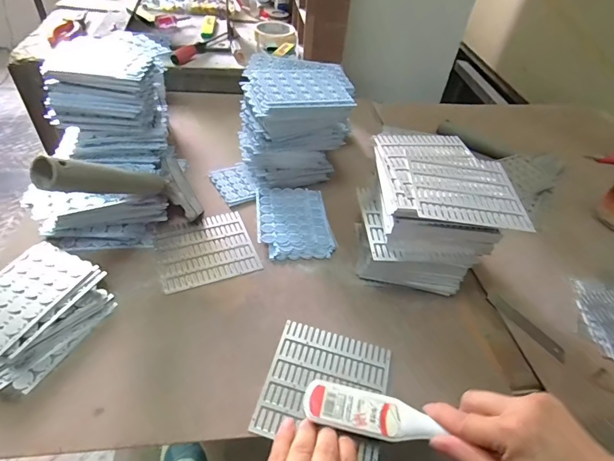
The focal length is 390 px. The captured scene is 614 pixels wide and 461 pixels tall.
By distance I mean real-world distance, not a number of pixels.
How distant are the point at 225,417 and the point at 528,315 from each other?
0.340 m

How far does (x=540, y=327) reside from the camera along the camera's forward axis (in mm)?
426

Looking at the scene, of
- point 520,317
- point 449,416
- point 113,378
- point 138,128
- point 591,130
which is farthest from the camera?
point 591,130

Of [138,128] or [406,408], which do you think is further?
[138,128]

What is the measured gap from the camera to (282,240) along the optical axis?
47.0cm

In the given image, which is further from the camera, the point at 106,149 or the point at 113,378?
the point at 106,149

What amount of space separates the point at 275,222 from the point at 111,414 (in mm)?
264

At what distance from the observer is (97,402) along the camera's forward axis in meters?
0.330

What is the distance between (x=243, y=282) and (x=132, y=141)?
9.67 inches

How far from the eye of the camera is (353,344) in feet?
1.280

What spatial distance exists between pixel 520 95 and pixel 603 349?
1.014 m

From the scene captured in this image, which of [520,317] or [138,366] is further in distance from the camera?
[520,317]

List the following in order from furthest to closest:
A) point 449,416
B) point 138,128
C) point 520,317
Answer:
point 138,128 > point 520,317 > point 449,416

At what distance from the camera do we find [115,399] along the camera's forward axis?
13.10 inches

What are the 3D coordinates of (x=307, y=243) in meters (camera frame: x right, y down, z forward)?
(0.001, 0.016, 0.471)

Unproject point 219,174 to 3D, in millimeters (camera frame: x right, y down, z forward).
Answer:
(-126, -80, 556)

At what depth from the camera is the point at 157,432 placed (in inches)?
12.36

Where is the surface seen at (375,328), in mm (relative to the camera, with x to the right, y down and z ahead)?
(73, 103, 406)

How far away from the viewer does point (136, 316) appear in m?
0.386

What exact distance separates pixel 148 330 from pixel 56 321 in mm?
81

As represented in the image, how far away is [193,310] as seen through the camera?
399mm

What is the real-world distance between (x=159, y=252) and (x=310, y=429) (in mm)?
262

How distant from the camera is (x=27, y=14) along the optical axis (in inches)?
77.46
